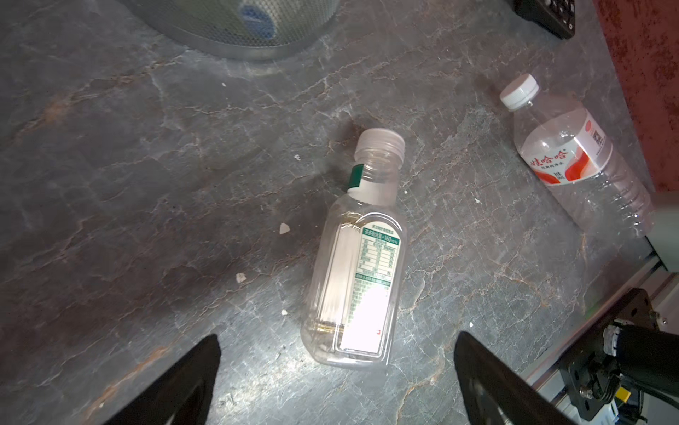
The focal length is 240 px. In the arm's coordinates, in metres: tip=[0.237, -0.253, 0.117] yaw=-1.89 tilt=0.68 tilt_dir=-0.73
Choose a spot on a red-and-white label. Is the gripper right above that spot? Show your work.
Red-and-white label: pixel (571, 163)
Going straight down, the gripper lands at: (293, 296)
Error right in the image ≈ 0.288 m
Error up in the image ≈ 0.122 m
Image right, in the arm's axes = (cos(yaw), sin(yaw)) = (cos(-1.89), sin(-1.89)) = (-0.314, -0.949)
Image up, in the arm's axes = (-sin(yaw), cos(yaw)) = (0.949, -0.314)
Move = error right * image right + error up * image up = 0.288 * (-0.314, -0.949) + 0.122 * (0.949, -0.314) = (0.025, -0.312) m
New position = tip + move = (0.237, -0.253) + (0.025, -0.312) = (0.262, -0.565) m
Distance to move = sqrt(0.025^2 + (-0.312)^2) = 0.313 m
Lined up (within 0.02 m)? 0.313 >= 0.02, so no
